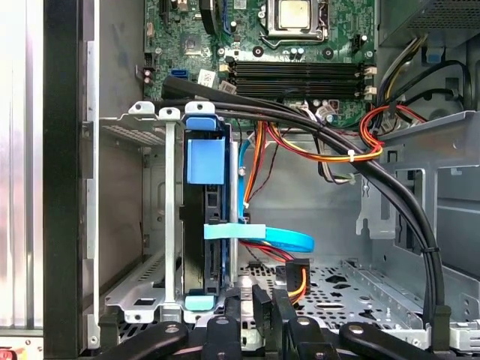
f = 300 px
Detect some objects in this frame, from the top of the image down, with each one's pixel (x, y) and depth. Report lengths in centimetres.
1. green motherboard: [176, 37], 31.1 cm
2. black cable bundle: [466, 100], 31.7 cm
3. black power connector: [294, 268], 18.7 cm
4. black cable bundle: [436, 313], 16.5 cm

